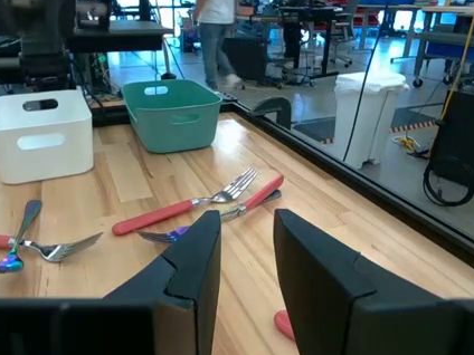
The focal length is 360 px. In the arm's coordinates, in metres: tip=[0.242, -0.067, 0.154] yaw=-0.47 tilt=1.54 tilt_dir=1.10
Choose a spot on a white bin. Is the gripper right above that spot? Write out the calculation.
White bin: at (38, 141)
Where the gripper would land: below the picture
Gap right in the picture ≈ -0.244 m
Gap up in the picture ≈ 0.356 m
Picture right, in the arm's axes = (cos(yaw), sin(yaw)) = (cos(-0.47), sin(-0.47)) = (0.892, -0.453)
Picture up, in the arm's axes = (-sin(yaw), cos(yaw)) = (0.453, 0.892)
Move = gap right × picture right + gap up × picture up = -0.244 × (0.892, -0.453) + 0.356 × (0.453, 0.892) = (-0.056, 0.428) m
Target = tip + move = (0.242, -0.067) + (-0.056, 0.428) = (0.186, 0.361) m
Length of the move = √((-0.056)² + 0.428²) = 0.432 m
Lined up (within 0.02 m)? 0.432 ≥ 0.02, so no
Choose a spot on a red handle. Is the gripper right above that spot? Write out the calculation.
Red handle: at (141, 221)
Where the gripper would land: below the picture
Gap right in the picture ≈ -0.091 m
Gap up in the picture ≈ 0.253 m
Picture right, in the arm's axes = (cos(yaw), sin(yaw)) = (cos(-0.47), sin(-0.47)) = (0.892, -0.453)
Picture up, in the arm's axes = (-sin(yaw), cos(yaw)) = (0.453, 0.892)
Move = gap right × picture right + gap up × picture up = -0.091 × (0.892, -0.453) + 0.253 × (0.453, 0.892) = (0.033, 0.267) m
Target = tip + move = (0.242, -0.067) + (0.033, 0.267) = (0.275, 0.200) m
Length of the move = √(0.033² + 0.267²) = 0.269 m
Lined up (within 0.02 m)? 0.269 ≥ 0.02, so no
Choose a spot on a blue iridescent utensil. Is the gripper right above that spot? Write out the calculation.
Blue iridescent utensil: at (9, 265)
Where the gripper would land: below the picture
Gap right in the picture ≈ -0.193 m
Gap up in the picture ≈ 0.169 m
Picture right, in the arm's axes = (cos(yaw), sin(yaw)) = (cos(-0.47), sin(-0.47)) = (0.892, -0.453)
Picture up, in the arm's axes = (-sin(yaw), cos(yaw)) = (0.453, 0.892)
Move = gap right × picture right + gap up × picture up = -0.193 × (0.892, -0.453) + 0.169 × (0.453, 0.892) = (-0.096, 0.238) m
Target = tip + move = (0.242, -0.067) + (-0.096, 0.238) = (0.146, 0.171) m
Length of the move = √((-0.096)² + 0.238²) = 0.257 m
Lined up (within 0.02 m)? 0.257 ≥ 0.02, so no
